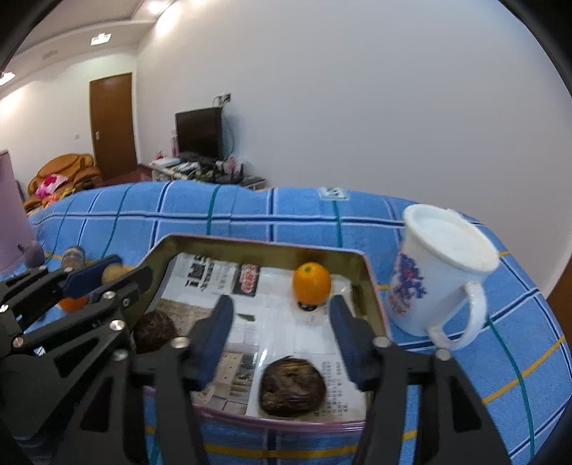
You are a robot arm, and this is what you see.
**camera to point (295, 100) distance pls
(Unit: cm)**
Around 112.2 centimeters.

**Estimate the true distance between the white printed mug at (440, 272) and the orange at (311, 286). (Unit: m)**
Around 0.101 meters.

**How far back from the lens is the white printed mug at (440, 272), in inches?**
Around 4.8 inches.

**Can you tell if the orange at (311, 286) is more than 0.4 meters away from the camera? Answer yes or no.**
No.

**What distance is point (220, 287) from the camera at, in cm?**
Around 20.7 centimeters.

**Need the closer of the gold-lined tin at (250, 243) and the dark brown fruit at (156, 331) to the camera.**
The dark brown fruit.

